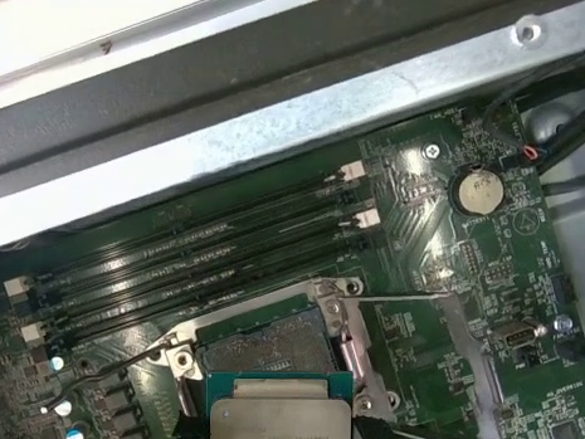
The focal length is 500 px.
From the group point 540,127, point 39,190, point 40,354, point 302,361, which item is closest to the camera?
point 39,190

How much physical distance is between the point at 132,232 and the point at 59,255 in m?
0.035

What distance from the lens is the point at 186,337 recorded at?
0.219 m

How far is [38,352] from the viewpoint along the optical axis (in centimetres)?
19.6

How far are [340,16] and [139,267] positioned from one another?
0.556 feet

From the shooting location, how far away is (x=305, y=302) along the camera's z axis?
22.5cm

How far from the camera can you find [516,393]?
0.780 ft

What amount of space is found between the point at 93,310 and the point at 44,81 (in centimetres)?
11.5

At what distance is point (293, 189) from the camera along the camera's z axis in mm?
222

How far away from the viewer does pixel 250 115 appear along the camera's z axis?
0.073 meters

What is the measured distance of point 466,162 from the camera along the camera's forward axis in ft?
0.765

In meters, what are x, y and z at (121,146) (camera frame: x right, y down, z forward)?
(-0.025, -0.011, 0.072)

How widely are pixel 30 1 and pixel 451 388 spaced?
271 mm

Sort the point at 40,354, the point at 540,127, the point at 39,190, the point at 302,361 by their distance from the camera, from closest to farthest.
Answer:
the point at 39,190 → the point at 40,354 → the point at 302,361 → the point at 540,127

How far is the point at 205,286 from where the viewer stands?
22.0 centimetres

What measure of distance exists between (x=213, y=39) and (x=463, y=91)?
3.8cm

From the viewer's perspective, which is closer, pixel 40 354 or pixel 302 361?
pixel 40 354

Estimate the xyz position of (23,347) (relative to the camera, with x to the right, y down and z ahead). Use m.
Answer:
(-0.122, 0.058, 0.213)

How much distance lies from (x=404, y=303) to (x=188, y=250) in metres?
0.101

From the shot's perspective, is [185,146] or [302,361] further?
[302,361]

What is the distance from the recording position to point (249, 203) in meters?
0.221

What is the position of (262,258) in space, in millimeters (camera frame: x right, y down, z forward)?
(-14, 18, 222)

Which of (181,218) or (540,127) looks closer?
(181,218)
